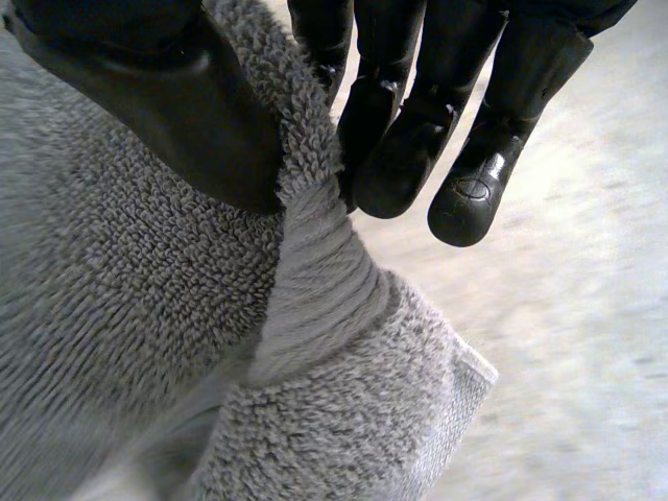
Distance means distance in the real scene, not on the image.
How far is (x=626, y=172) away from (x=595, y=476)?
1.424 ft

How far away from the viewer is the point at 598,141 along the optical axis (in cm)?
64.0

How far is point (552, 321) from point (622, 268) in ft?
0.44

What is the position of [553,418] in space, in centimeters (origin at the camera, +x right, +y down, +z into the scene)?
(29.0, 22.2, 52.8)

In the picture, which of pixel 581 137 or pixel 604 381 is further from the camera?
pixel 581 137

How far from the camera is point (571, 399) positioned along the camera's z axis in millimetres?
533

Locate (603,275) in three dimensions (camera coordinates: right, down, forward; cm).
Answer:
(38.9, 4.0, 57.9)

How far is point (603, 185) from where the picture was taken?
0.62m

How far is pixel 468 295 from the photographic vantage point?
0.58 meters

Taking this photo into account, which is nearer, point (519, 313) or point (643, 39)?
point (519, 313)

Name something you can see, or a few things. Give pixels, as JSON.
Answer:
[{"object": "towel", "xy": [125, 313]}]

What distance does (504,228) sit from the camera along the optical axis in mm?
606

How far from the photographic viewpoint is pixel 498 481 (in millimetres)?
506

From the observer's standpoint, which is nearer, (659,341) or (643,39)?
(659,341)

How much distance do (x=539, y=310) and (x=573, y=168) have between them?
23.4 centimetres

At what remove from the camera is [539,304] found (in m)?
0.57

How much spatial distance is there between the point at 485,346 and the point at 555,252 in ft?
0.57

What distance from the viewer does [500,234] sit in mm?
603
